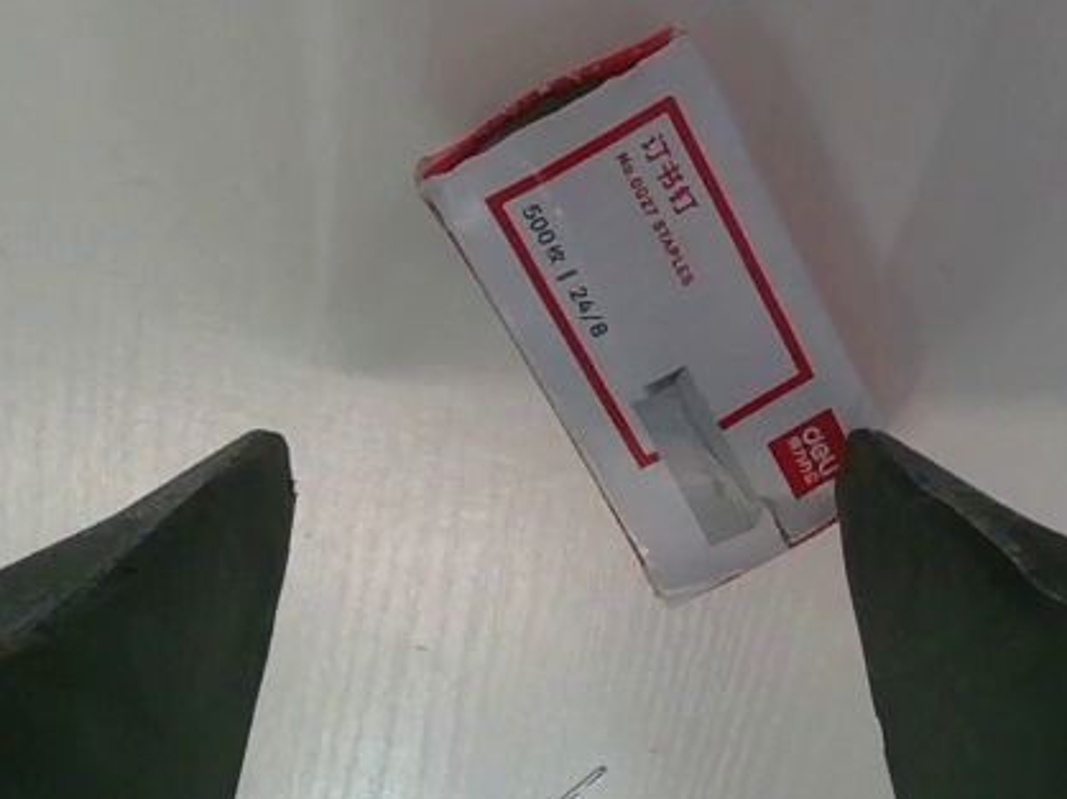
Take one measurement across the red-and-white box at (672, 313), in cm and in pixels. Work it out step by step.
Real span: about 3.7 cm
Opposite edges: (544, 390), (792, 242)
Span in the image = sqrt((792 - 544)^2 + (390 - 242)^2) = 289 px
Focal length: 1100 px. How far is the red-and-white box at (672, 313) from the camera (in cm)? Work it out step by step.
Distance = focal length * real span / span in the image = 1100 * 3.7 / 289 = 14.1 cm
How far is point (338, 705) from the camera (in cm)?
18.6
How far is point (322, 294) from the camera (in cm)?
16.1
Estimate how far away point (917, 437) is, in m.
0.163
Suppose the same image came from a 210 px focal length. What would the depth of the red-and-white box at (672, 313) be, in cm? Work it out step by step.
Distance = focal length * real span / span in the image = 210 * 3.7 / 289 = 2.7 cm
